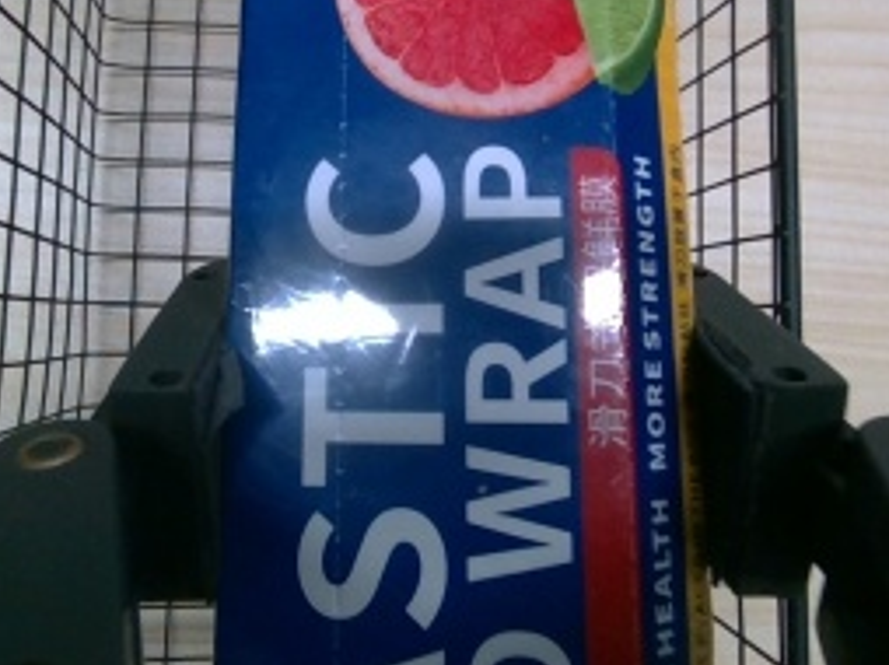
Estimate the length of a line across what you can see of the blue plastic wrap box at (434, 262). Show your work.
Real size ~ 4.2 cm
Edges: (232, 262), (687, 262)
Size in pixels = 687 - 232 = 455 px
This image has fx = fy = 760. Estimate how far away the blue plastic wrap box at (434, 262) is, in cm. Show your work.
Depth = focal length * real size / size in pixels = 760 * 4.2 / 455 = 7.0 cm
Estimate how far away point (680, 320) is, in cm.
6.9
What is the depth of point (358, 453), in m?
0.067
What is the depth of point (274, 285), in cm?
6.9
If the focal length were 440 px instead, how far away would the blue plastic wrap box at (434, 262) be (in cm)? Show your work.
Depth = focal length * real size / size in pixels = 440 * 4.2 / 455 = 4.1 cm
